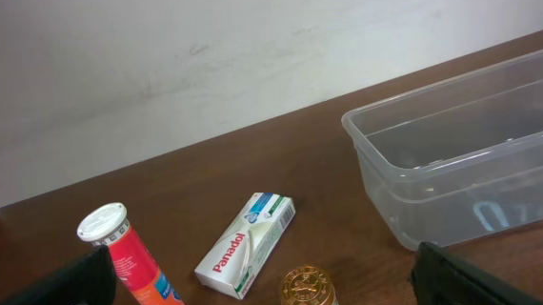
the point at <434, 278> distance from lens: 8.4 cm
which farther the point at <321, 299> vs the point at <446, 236>: The point at <446, 236>
the point at <12, 203> minus the point at <137, 220> depth: 17.7 cm
lens-to-point at <431, 291> distance: 8.6 cm
depth of the point at <508, 191>: 24.3 cm
